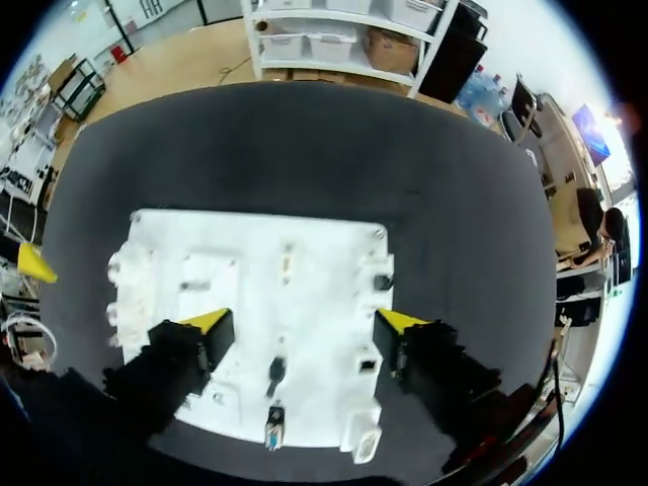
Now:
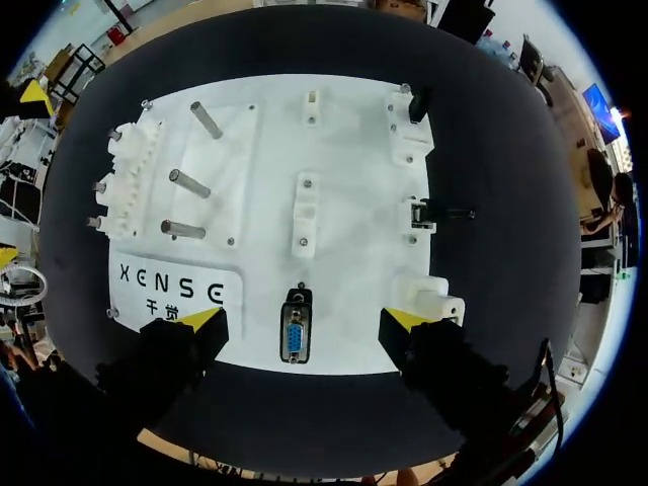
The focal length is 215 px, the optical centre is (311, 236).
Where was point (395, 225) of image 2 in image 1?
[349, 367]
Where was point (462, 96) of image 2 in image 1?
[439, 216]
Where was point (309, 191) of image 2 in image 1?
[282, 345]
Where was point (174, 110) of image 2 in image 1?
[163, 237]
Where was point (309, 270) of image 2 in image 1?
[283, 391]
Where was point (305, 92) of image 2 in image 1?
[281, 246]
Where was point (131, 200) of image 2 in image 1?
[138, 322]
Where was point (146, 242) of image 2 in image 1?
hidden
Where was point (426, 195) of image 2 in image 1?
hidden
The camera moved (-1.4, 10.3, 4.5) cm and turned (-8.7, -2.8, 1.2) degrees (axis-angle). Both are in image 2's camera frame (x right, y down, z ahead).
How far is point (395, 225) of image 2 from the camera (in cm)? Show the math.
Match in image 1: (349, 367)
Lens distortion: too large to triangulate
Depth by eye ≈ 14.5 cm
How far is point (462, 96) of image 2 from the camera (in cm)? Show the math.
Match in image 1: (439, 216)
Lens distortion: too large to triangulate
Depth by eye ≈ 16.2 cm
